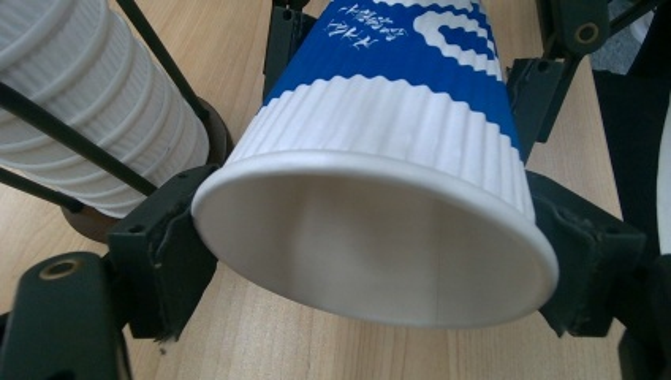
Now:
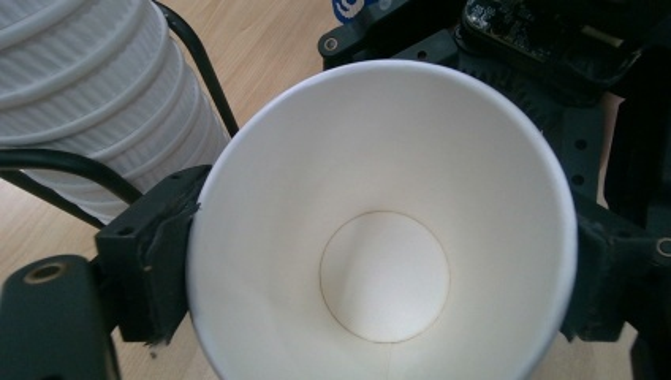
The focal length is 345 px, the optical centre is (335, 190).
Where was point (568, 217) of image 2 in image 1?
moved
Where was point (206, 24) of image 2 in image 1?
out of view
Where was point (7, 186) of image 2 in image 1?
out of view
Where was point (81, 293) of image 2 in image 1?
on the gripper
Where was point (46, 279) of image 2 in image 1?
on the gripper
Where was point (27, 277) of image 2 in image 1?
on the gripper
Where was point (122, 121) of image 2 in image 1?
out of view
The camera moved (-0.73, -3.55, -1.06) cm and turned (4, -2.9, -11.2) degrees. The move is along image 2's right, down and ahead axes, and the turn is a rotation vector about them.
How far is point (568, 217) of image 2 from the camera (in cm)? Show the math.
In image 1: it moved, so can't triangulate
Estimated depth ≈ 5.8 cm
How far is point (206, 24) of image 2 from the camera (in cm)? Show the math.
In image 1: out of view, so can't triangulate
Estimated depth ≈ 34.4 cm
